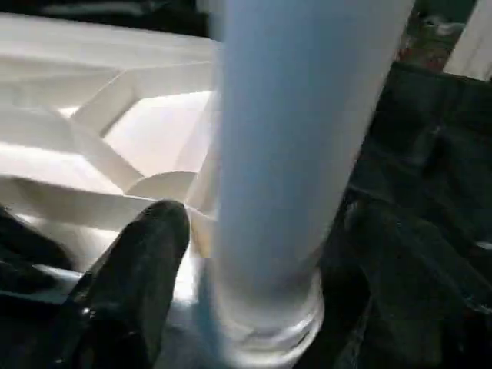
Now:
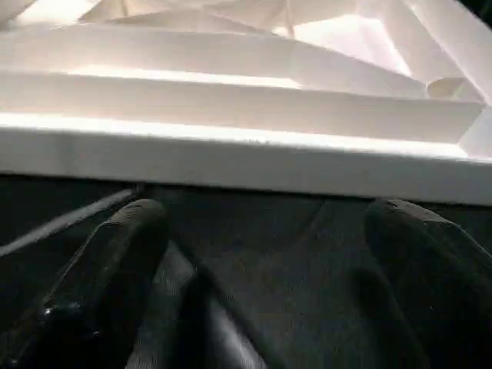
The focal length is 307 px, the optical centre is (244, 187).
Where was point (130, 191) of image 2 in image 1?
out of view
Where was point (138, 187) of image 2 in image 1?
out of view
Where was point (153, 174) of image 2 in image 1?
out of view
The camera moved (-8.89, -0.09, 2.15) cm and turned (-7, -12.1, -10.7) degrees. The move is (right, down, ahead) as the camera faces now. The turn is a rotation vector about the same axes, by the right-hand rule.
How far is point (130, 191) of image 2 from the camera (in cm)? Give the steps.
In image 1: out of view, so can't triangulate
Depth by eye: about 16.7 cm
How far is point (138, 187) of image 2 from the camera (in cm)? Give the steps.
In image 1: out of view, so can't triangulate
Depth by eye: about 16.7 cm
